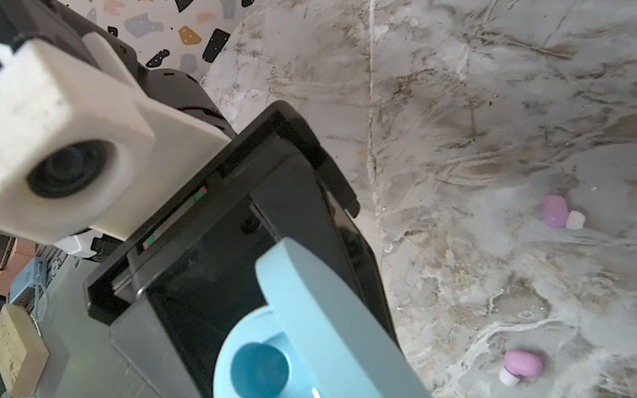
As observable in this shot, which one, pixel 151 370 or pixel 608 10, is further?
pixel 608 10

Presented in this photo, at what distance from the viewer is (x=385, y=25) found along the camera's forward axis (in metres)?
0.483

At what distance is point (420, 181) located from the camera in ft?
1.319

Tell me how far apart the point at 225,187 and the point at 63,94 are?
7.1 cm

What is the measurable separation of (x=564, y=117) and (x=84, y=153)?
1.154 feet

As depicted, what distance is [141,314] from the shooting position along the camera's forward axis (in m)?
0.131

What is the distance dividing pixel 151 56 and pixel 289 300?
27.89 inches

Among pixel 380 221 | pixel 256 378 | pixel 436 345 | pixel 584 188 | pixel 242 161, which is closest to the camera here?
pixel 256 378

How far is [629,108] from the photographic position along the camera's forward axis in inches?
12.99

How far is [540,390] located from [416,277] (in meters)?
0.110

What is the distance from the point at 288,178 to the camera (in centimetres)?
13.4

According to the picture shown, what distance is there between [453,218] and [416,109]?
4.31 inches

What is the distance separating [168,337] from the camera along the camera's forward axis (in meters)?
0.128

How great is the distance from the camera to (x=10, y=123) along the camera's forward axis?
74mm

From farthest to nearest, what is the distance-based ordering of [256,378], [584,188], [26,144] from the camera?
[584,188] > [256,378] > [26,144]

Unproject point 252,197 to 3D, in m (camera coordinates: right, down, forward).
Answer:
(-0.022, 0.000, 0.135)

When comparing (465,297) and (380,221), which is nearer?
(465,297)

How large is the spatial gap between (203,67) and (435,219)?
52.7 centimetres

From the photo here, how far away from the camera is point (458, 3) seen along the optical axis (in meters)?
0.436

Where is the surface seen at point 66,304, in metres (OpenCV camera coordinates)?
(-0.452, 0.177, 0.719)

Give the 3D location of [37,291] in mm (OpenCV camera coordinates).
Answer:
(-566, 174, 799)

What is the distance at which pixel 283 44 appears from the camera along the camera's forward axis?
57.9 cm
